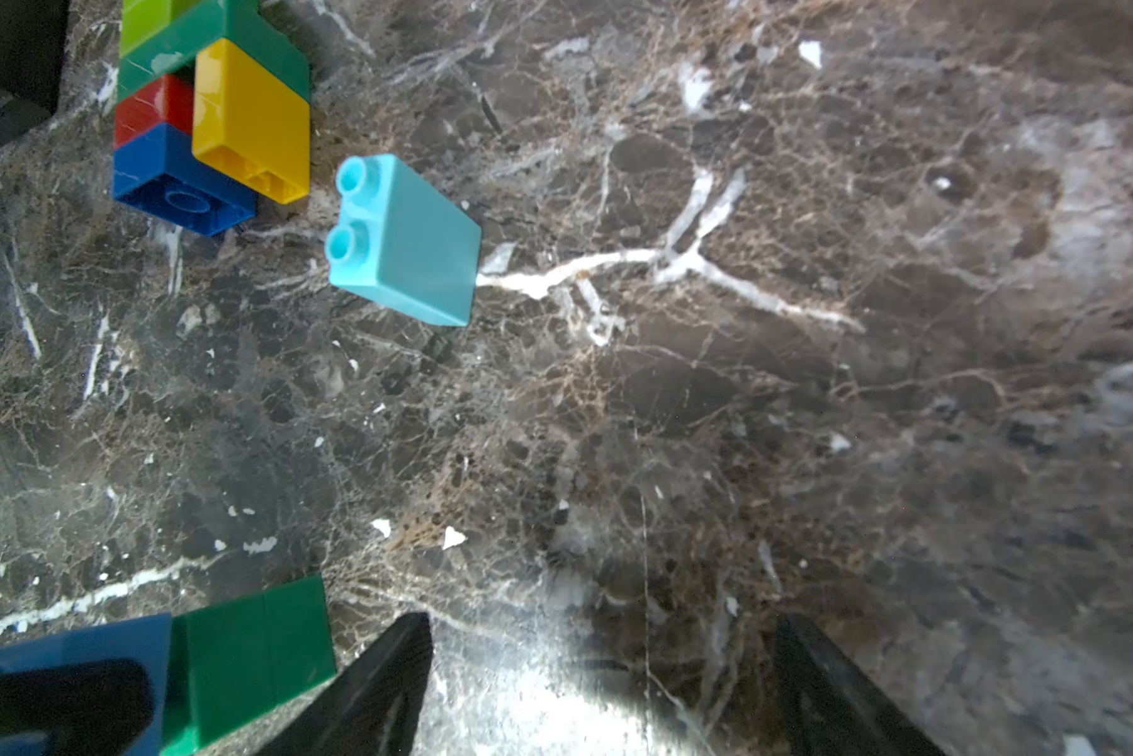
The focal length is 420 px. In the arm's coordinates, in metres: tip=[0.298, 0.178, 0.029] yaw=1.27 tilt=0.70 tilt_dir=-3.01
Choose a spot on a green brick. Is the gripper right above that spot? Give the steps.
Green brick: at (253, 654)
Going straight down, the gripper lands at: (625, 603)
Gap right in the image ≈ -0.105 m
Gap up in the image ≈ -0.017 m
Image right, in the arm's axes = (cos(yaw), sin(yaw)) = (cos(1.27), sin(1.27)) = (0.296, 0.955)
Image up, in the arm's axes = (-sin(yaw), cos(yaw)) = (-0.955, 0.296)
Move = gap right * image right + gap up * image up = -0.105 * (0.296, 0.955) + (-0.017) * (-0.955, 0.296) = (-0.015, -0.105) m
New position = tip + move = (0.298, 0.178) + (-0.015, -0.105) = (0.283, 0.073) m
Length of the move = sqrt((-0.015)^2 + (-0.105)^2) = 0.106 m
Lined up (within 0.02 m)? 0.106 >= 0.02, so no
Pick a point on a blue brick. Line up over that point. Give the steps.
Blue brick: at (165, 184)
Going straight down, the gripper lands at: (625, 603)
Gap right in the image ≈ -0.178 m
Gap up in the image ≈ 0.134 m
Image right, in the arm's axes = (cos(yaw), sin(yaw)) = (cos(1.27), sin(1.27)) = (0.296, 0.955)
Image up, in the arm's axes = (-sin(yaw), cos(yaw)) = (-0.955, 0.296)
Move = gap right * image right + gap up * image up = -0.178 * (0.296, 0.955) + 0.134 * (-0.955, 0.296) = (-0.181, -0.130) m
New position = tip + move = (0.298, 0.178) + (-0.181, -0.130) = (0.117, 0.048) m
Length of the move = sqrt((-0.181)^2 + (-0.130)^2) = 0.223 m
Lined up before the move (within 0.02 m)? 0.223 >= 0.02, so no
